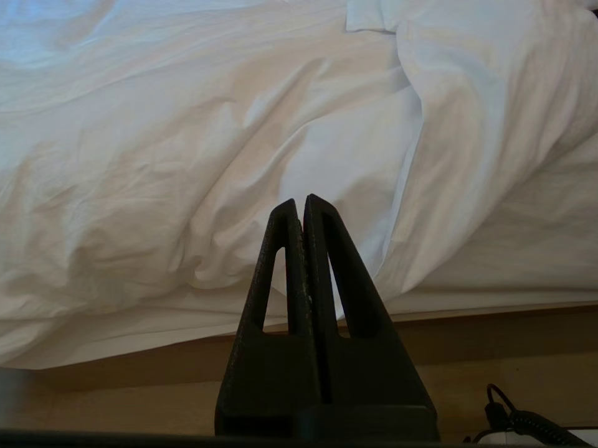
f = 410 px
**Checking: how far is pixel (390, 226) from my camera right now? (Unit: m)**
~0.332 m

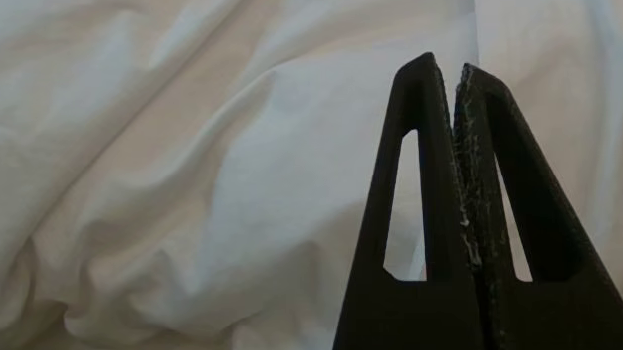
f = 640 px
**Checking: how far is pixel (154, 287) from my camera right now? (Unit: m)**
~0.327 m

